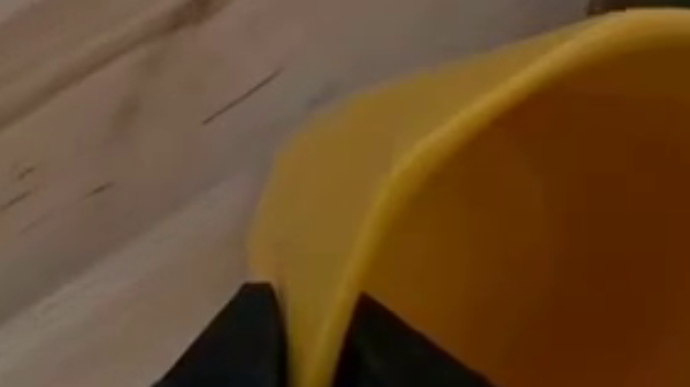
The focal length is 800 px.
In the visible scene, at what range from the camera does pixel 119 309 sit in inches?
8.38

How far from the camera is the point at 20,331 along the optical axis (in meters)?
0.206

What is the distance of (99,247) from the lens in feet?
0.692

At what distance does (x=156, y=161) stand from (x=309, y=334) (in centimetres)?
13.5

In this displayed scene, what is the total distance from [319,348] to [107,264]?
5.44 inches

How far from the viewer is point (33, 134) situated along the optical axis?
20.5 cm

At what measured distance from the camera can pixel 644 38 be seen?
0.307 feet

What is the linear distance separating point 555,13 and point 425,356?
184 millimetres

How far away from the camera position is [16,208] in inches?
8.05

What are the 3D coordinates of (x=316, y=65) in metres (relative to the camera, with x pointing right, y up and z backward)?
(-0.009, 0.036, -0.226)

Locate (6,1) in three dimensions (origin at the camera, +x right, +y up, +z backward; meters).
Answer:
(-0.090, 0.051, -0.202)

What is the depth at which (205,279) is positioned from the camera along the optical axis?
0.218 m

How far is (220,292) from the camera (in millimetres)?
219

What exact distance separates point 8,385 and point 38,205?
4.9 cm

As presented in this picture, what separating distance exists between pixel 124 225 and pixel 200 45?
0.054m

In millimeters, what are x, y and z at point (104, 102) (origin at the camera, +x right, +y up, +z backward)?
(-65, 25, -210)

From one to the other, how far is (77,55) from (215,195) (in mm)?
54

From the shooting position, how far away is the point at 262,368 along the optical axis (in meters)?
0.079
